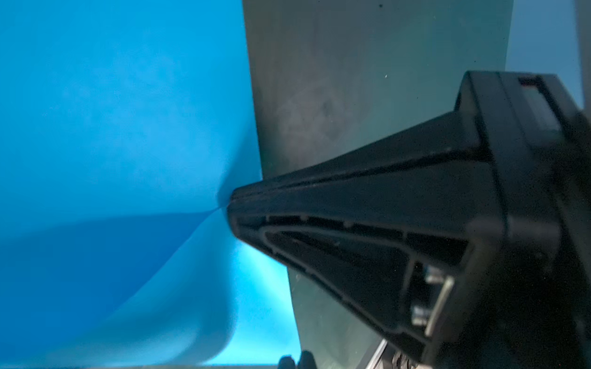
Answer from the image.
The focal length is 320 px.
Query: If I'm looking through this camera, how far away is point x=8, y=183? [centimetres] A rough figure will do. Leave out the unit.
Result: 7
Query: Of the two, point x=26, y=140 and point x=373, y=104, which one is farther back?
Result: point x=373, y=104
Query: Depth to point x=174, y=251, please. [centimetres] A rough figure will do. Leave out the unit.
Result: 10
